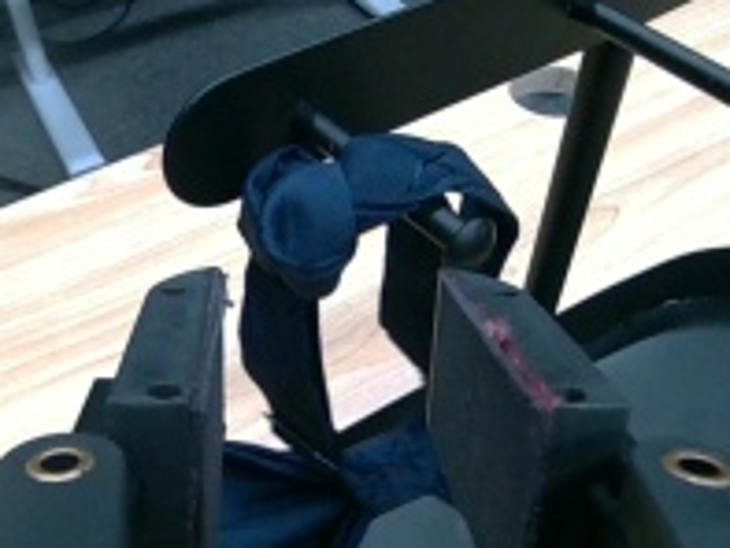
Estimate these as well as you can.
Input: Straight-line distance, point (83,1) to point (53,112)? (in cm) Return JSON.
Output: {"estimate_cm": 46.7}
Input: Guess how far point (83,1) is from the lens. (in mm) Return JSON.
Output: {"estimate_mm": 1788}
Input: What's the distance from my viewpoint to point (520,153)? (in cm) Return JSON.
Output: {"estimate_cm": 42.7}
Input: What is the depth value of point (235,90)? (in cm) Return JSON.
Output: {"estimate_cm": 12.2}
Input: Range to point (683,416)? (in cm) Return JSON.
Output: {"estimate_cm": 31.6}
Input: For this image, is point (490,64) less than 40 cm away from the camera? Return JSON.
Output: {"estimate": true}
